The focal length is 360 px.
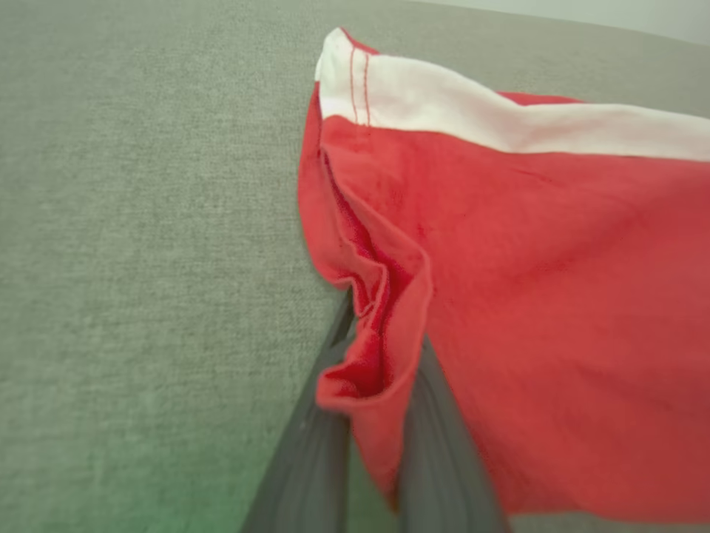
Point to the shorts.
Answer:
[600, 296]

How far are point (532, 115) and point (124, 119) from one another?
6.83 inches

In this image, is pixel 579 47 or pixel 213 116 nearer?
pixel 213 116

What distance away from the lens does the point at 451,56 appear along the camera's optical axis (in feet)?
0.688

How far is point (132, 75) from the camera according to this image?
0.165 meters

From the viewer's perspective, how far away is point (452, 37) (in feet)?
0.756

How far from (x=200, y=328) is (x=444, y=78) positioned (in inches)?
5.48

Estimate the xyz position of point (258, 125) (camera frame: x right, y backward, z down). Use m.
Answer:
(-0.040, -0.152, -0.058)

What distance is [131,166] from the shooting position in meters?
0.133

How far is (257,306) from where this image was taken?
11.0 centimetres

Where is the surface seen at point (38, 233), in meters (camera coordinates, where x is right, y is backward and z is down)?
(-0.100, -0.115, -0.010)

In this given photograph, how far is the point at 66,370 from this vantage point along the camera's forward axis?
0.095 m

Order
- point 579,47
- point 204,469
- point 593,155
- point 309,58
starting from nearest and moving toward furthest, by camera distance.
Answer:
point 204,469 < point 593,155 < point 309,58 < point 579,47

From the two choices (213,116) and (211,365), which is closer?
(211,365)

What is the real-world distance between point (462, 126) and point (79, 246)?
150 millimetres

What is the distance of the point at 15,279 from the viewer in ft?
0.348

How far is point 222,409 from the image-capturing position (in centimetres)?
9.4

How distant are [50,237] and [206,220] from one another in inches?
1.87
